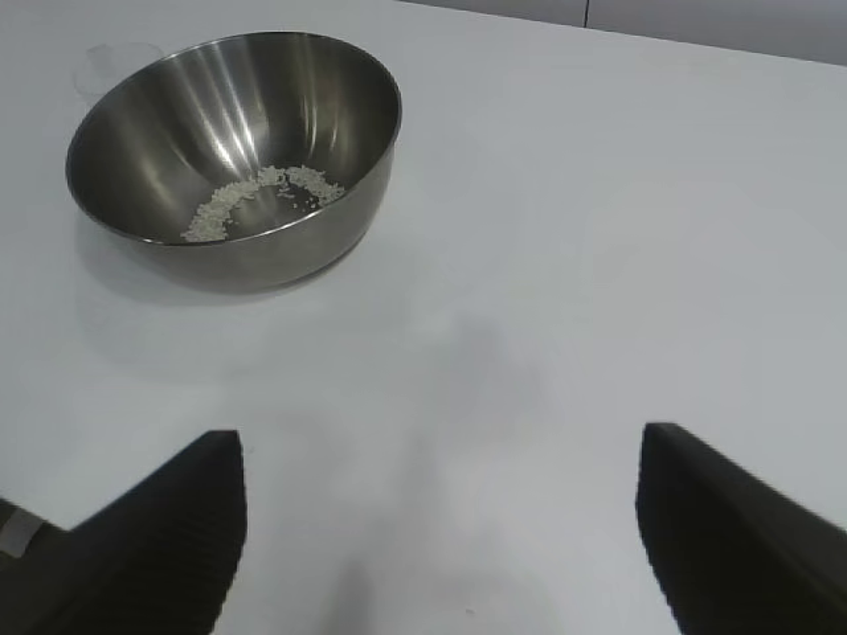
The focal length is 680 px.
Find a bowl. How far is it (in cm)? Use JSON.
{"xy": [225, 109], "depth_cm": 50.2}
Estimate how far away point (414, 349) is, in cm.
41.4
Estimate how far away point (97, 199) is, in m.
0.414
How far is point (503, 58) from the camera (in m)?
0.635
